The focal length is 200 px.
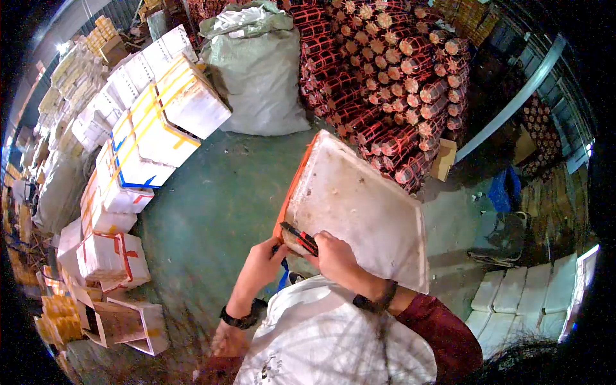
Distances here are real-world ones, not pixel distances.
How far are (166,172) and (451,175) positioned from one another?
276.7 centimetres

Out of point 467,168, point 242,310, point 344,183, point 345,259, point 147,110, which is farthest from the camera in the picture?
point 467,168

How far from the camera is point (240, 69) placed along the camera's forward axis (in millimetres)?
1107

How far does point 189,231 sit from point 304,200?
4.908 feet

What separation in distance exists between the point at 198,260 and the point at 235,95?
1423 mm

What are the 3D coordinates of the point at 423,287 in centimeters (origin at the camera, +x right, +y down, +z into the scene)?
(43.3, 35.1, 53.9)

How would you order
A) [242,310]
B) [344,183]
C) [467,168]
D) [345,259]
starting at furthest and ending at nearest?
[467,168]
[344,183]
[345,259]
[242,310]

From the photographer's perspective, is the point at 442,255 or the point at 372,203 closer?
the point at 372,203

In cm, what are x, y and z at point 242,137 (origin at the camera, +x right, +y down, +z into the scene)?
(-59.0, -50.9, 184.1)

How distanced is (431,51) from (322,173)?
1.559 metres

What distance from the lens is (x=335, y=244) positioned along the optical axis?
1.274 feet

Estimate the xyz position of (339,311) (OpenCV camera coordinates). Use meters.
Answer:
(0.077, 0.251, 0.345)

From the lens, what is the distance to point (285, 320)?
0.373 m

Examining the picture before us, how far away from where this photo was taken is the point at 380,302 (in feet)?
1.115

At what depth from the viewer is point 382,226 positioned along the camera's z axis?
62.8cm

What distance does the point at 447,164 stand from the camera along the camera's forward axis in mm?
1639

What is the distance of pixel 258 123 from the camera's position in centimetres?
164.2

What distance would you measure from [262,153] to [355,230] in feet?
4.728

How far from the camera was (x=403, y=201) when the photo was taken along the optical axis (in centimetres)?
74.8

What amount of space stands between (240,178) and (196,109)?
782 millimetres

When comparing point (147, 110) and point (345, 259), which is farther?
point (147, 110)

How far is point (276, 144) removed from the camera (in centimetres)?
186.4

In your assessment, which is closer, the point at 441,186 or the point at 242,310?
the point at 242,310
